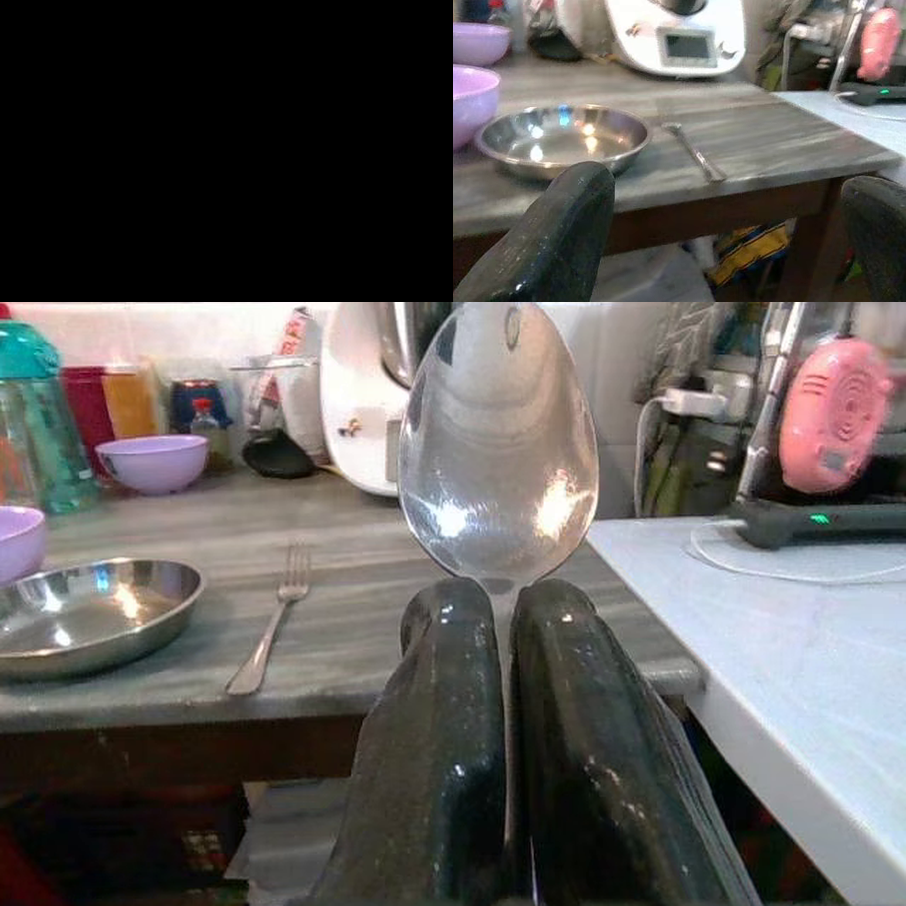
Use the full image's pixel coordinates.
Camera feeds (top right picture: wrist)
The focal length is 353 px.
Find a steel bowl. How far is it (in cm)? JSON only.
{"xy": [559, 138], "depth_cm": 35.9}
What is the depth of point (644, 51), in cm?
64.7
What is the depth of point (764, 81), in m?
1.001
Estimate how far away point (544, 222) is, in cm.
6.7
